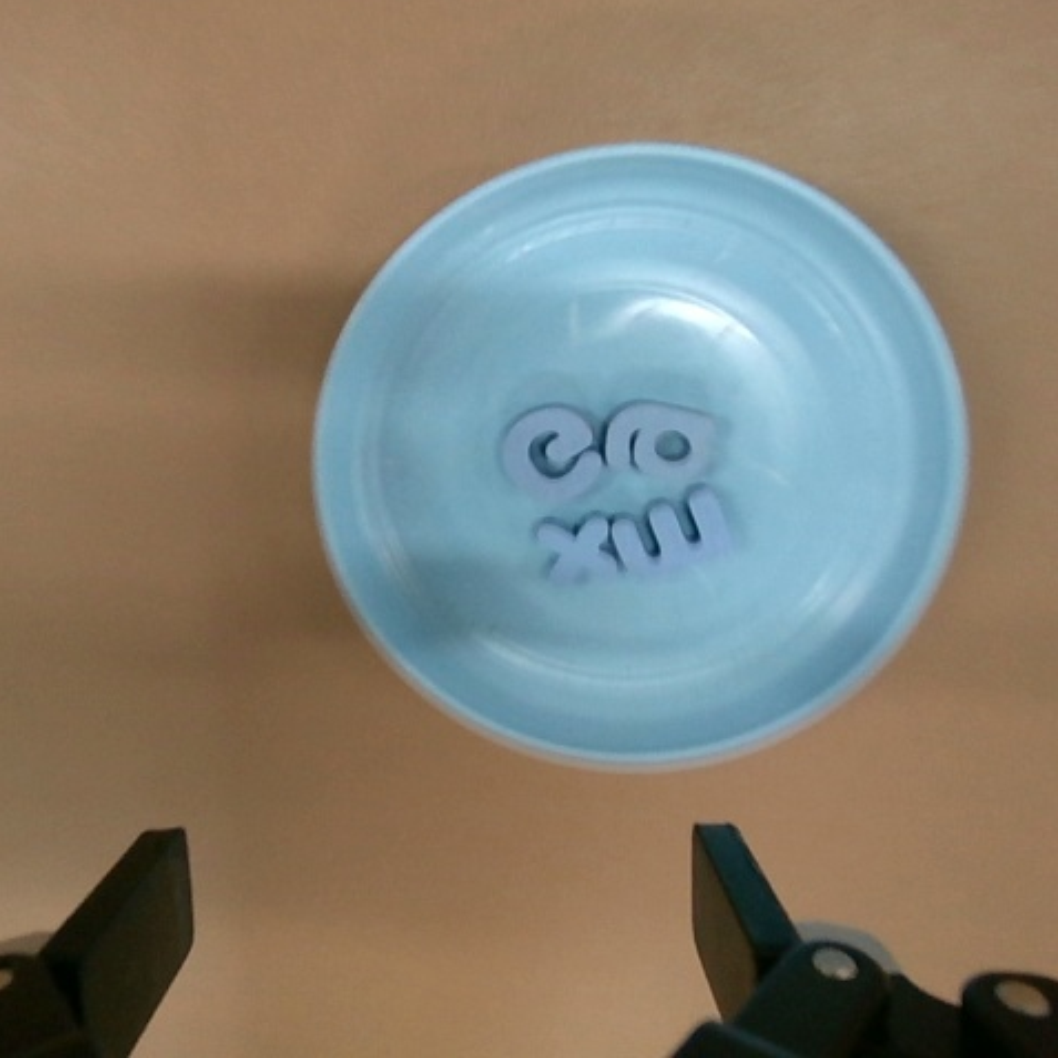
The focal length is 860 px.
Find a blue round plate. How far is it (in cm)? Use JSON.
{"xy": [642, 420], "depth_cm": 27.3}
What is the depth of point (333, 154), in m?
0.268
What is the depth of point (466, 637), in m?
0.306
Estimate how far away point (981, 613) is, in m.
0.289
